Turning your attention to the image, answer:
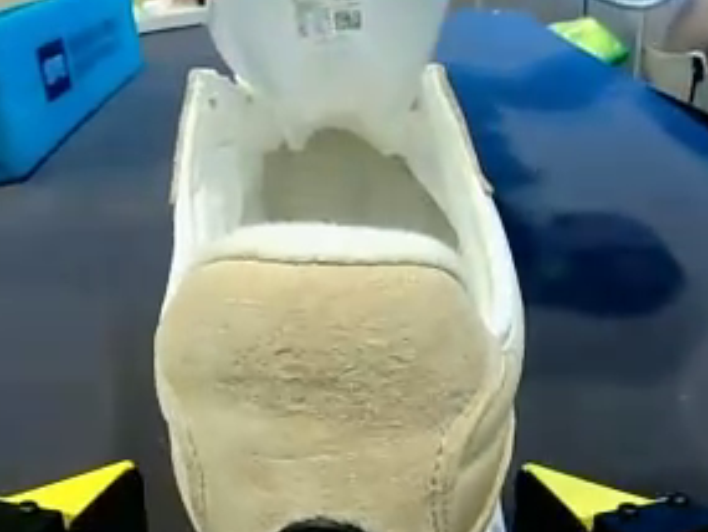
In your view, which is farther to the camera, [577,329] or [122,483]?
[577,329]

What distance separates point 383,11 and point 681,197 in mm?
278

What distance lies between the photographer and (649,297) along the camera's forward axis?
0.236 metres

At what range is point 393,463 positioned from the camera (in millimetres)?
77

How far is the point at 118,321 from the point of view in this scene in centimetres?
23.6

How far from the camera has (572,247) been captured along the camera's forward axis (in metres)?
0.272

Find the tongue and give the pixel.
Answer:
[334,1]

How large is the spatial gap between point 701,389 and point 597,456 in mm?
66

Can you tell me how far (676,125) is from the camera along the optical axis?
43.4 centimetres

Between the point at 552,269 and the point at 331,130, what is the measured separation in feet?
0.462

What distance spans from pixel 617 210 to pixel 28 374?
34.3cm

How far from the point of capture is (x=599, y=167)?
35.2 cm

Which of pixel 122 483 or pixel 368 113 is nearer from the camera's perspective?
pixel 122 483

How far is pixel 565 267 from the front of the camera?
258 millimetres

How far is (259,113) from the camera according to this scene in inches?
6.75

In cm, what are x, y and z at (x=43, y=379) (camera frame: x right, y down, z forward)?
(-14.0, 5.1, 20.4)

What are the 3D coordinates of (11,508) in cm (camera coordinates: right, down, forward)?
(-5.5, 3.9, 6.5)

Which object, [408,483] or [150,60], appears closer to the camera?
[408,483]
